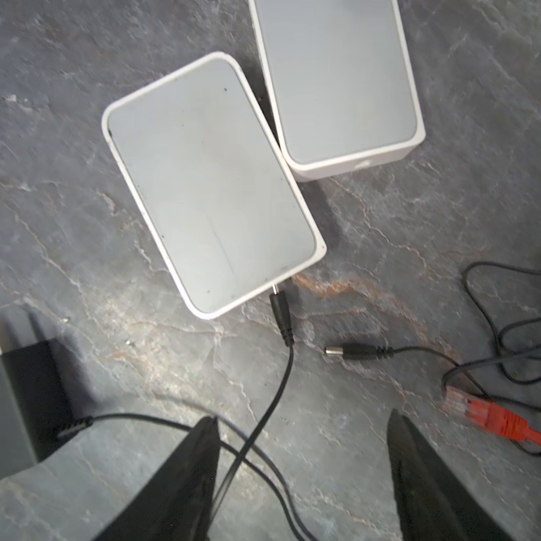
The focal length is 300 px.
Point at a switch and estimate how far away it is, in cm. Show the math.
Position in the image: (212, 188)
Endpoints: (161, 79), (264, 292)
Size in the image = √((264 − 161)² + (292 − 79)²) = 237 px
Actual size ≈ 10.5 cm
Distance from the camera = focal length × actual size / size in the image = 300 × 10.5 / 237 = 13.3 cm
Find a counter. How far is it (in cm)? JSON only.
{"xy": [6, 188], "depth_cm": 15.8}
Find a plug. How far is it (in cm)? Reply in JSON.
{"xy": [281, 314], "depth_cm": 16.1}
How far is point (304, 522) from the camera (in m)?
0.163
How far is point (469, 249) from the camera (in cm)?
17.0
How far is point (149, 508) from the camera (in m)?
0.064
